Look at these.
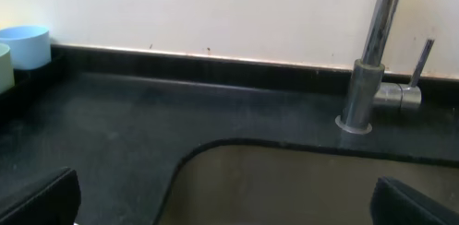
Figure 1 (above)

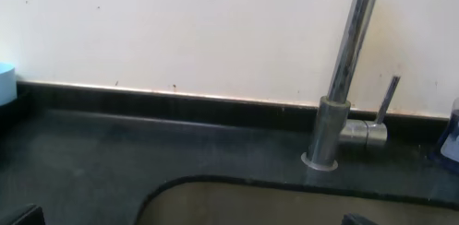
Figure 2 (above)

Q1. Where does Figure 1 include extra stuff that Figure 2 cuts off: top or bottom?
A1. bottom

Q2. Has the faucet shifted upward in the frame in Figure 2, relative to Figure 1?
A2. no

